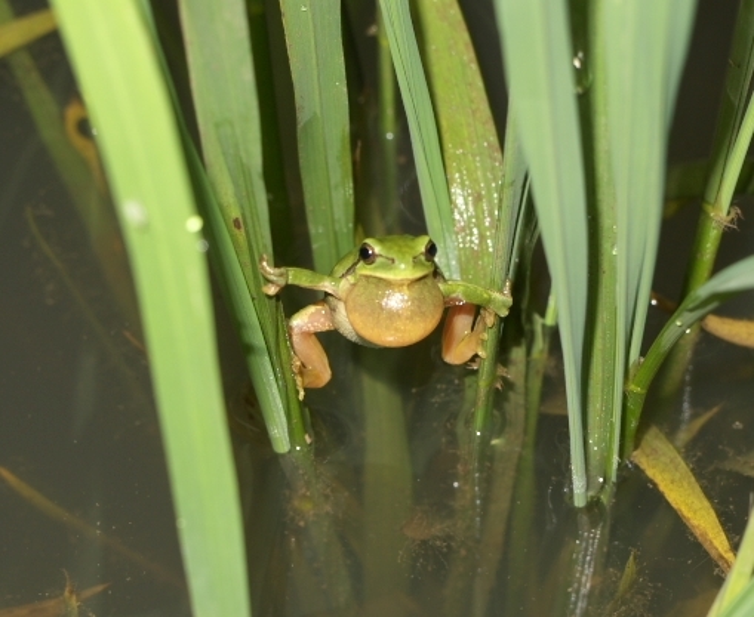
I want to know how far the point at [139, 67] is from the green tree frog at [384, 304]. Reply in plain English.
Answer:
The distance is about 73 mm.
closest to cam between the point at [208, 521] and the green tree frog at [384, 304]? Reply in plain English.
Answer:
The closer one is the point at [208, 521].
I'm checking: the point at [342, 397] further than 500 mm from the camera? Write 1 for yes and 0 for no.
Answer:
0
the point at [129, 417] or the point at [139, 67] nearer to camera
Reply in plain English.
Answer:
Closer: the point at [139, 67]
